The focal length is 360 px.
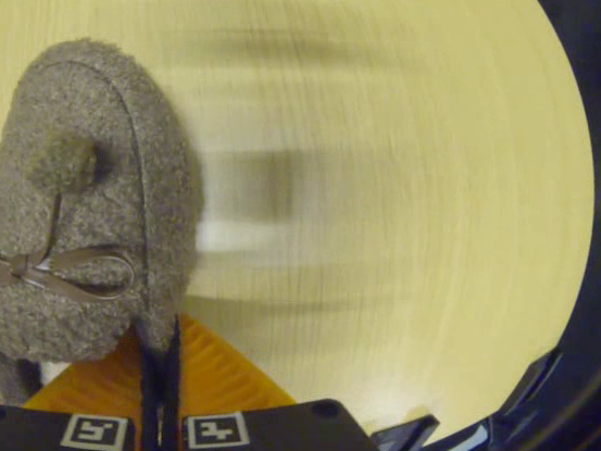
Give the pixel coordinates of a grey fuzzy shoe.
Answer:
[91,193]

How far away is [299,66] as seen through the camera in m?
0.190

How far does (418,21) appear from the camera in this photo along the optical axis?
213mm

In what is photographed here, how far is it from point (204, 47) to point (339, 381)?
24.7 cm

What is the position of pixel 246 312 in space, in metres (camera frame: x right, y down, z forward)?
(-0.027, 0.055, 0.191)

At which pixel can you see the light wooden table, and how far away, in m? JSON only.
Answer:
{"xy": [374, 107], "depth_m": 0.204}

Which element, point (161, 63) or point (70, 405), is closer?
point (70, 405)

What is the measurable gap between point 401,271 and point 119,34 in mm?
236

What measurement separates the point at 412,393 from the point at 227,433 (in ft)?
0.698

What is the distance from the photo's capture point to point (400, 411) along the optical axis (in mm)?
232

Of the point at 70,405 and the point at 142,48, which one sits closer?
the point at 70,405

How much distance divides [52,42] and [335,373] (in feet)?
0.970

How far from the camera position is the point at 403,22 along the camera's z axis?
0.685 ft

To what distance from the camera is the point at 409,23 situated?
210mm

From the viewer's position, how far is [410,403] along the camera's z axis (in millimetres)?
234

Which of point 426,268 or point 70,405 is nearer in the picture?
point 70,405

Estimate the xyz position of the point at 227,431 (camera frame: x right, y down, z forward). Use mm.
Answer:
(-11, 58, 72)

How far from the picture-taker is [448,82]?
0.721 ft

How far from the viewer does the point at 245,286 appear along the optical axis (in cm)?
18.9
